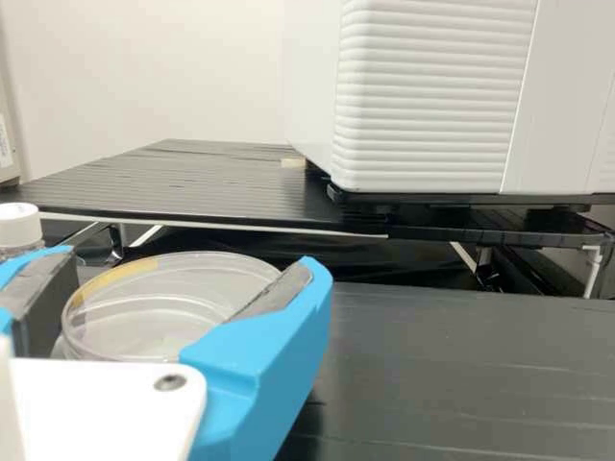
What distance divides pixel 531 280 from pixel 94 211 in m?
0.475

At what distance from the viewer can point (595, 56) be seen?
299 millimetres

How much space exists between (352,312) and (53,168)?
98.0cm

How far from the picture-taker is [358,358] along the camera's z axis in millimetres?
191

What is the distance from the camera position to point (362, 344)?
0.203 metres

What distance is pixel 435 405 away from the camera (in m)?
0.165

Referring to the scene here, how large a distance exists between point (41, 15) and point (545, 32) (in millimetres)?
966

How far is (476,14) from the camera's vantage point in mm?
285

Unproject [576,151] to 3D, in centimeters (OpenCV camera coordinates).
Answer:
(20.2, -5.9, 32.6)

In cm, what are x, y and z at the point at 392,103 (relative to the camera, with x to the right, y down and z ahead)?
(6.0, -8.8, 30.1)

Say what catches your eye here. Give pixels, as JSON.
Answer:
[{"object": "round petri dish", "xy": [159, 322]}]

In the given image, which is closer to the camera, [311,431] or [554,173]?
[311,431]

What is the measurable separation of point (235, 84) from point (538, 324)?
817mm

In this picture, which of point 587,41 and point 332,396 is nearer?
point 332,396

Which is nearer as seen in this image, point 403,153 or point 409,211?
point 403,153

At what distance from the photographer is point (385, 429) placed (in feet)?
0.501

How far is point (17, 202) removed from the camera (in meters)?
0.403

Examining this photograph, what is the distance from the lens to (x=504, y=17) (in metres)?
0.287
